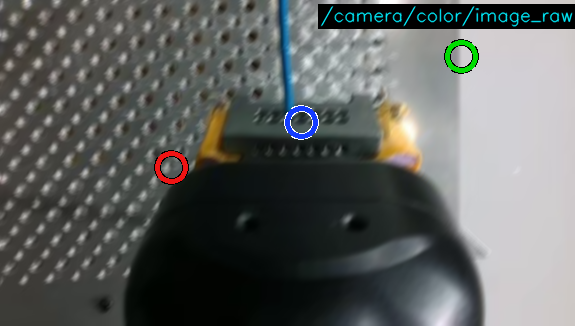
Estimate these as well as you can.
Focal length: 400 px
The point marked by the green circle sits 31 cm from the camera.
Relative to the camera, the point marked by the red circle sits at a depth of 31 cm.
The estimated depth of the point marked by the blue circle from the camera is 13 cm.
